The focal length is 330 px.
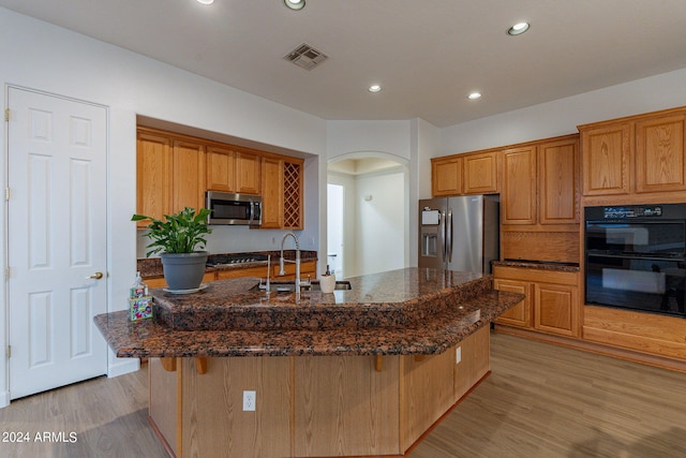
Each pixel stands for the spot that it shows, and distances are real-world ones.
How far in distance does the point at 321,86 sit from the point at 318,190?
60.1 inches

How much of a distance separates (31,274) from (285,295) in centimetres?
216

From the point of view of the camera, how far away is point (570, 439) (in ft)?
6.73

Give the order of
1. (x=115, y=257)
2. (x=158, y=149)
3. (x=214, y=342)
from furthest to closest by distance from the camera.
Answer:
(x=158, y=149) > (x=115, y=257) > (x=214, y=342)

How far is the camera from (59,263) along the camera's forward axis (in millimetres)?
2670

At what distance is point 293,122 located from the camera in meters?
4.39

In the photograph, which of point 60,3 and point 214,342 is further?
point 60,3

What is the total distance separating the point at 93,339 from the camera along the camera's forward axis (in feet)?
9.34

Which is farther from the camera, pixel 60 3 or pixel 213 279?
pixel 213 279

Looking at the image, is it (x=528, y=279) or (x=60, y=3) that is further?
(x=528, y=279)

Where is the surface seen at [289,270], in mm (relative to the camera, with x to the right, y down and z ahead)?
(-718, 566, 4406)

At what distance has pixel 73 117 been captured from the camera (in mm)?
2717

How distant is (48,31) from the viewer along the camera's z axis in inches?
102

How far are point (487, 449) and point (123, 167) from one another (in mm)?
3573

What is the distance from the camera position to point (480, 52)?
2953 millimetres

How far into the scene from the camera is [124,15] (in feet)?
8.11

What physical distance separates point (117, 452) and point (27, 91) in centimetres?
269

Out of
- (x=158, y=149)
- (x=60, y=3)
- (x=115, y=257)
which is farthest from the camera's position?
(x=158, y=149)

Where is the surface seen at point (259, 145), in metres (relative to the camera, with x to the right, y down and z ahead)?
(-1.06, -1.07, 4.15)

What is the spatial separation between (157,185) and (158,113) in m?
0.73

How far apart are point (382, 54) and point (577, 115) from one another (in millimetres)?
2629

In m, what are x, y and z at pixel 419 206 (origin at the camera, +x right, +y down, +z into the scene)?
(1.10, -0.32, 4.69)

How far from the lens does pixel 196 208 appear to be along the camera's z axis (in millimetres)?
3803
